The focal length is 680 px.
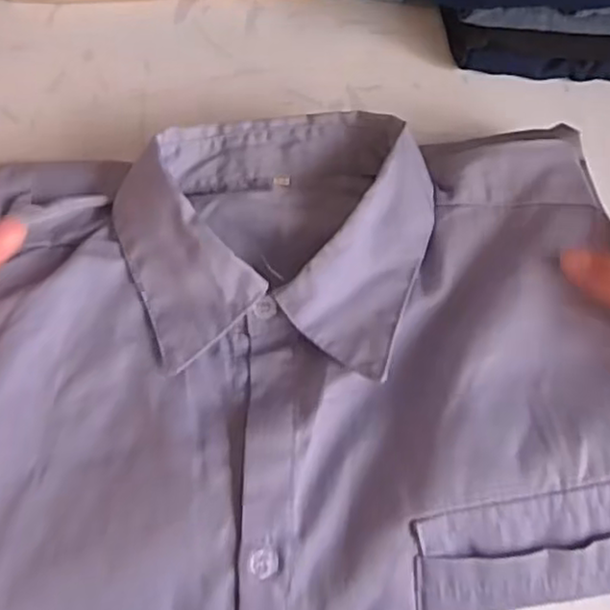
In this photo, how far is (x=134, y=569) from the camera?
0.301 m

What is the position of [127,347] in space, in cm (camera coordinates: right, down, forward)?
(-8.3, 1.7, 33.5)

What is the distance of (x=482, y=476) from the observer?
304mm

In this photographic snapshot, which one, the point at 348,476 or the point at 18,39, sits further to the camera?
the point at 18,39

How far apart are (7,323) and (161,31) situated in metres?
0.238

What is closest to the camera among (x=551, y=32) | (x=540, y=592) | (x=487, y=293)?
(x=540, y=592)

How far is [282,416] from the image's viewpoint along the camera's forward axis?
0.319m

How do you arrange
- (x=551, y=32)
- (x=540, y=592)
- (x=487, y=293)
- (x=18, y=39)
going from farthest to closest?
(x=18, y=39) → (x=551, y=32) → (x=487, y=293) → (x=540, y=592)

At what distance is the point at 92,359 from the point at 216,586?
11.2 centimetres

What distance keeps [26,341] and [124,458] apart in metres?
0.072

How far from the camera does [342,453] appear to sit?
1.051ft

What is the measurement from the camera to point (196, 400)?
329 mm

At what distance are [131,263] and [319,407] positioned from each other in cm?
11.7

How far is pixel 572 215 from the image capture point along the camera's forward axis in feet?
1.130

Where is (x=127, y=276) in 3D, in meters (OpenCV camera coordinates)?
(-0.088, -0.016, 0.348)

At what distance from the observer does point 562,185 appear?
357 mm

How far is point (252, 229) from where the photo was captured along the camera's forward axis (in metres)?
0.361

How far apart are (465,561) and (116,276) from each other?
20.4 centimetres

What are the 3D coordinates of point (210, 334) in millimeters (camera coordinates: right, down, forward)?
(-44, 12, 337)

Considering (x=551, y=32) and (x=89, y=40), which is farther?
(x=89, y=40)

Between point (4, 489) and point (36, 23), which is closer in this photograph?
point (4, 489)

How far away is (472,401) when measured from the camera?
1.041 ft

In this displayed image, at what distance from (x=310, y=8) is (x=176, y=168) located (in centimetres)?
18.2
